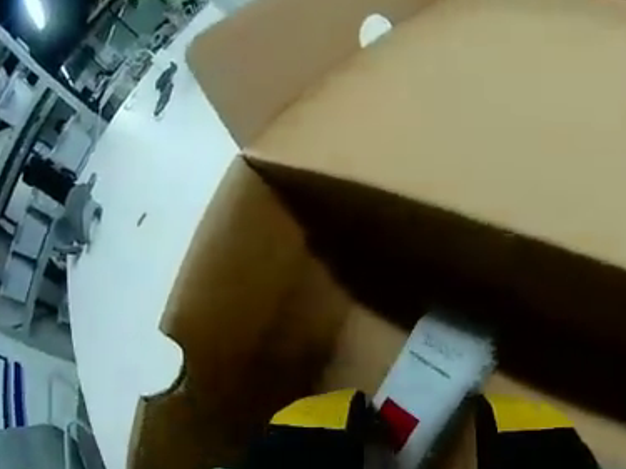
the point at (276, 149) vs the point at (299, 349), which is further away point at (299, 349)
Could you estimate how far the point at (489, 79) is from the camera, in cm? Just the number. 8.9
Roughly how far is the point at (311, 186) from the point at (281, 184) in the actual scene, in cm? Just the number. 2.1
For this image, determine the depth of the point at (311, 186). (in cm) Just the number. 11.1
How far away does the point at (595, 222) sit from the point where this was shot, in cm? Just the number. 5.0
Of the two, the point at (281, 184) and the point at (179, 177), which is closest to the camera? point at (281, 184)
